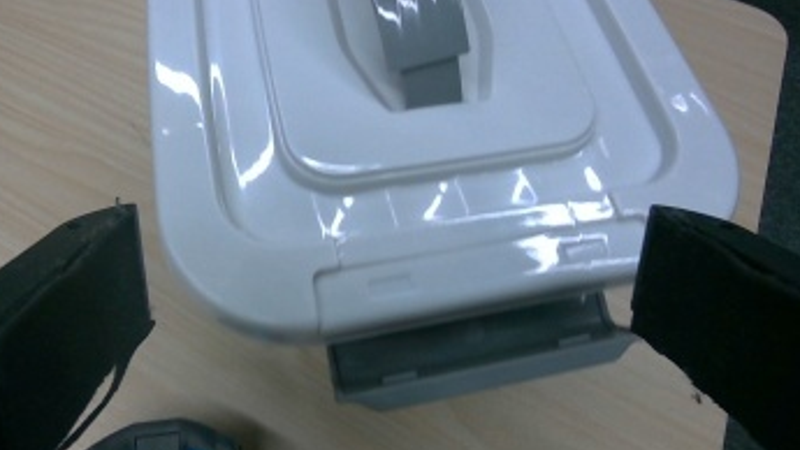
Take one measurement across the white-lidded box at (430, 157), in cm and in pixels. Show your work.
Physical size: about 17.1 cm
Endpoints: (156, 157), (736, 157)
Apparent size = 736 - 156 = 580 px
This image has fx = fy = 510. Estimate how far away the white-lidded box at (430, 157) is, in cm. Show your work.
Distance from the camera = focal length * physical size / apparent size = 510 * 17.1 / 580 = 15.0 cm
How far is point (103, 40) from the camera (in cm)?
33.0
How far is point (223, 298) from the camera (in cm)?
12.7
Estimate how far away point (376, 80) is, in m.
0.157
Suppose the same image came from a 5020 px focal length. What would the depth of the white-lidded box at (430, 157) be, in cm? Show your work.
Distance from the camera = focal length * physical size / apparent size = 5020 * 17.1 / 580 = 148.0 cm
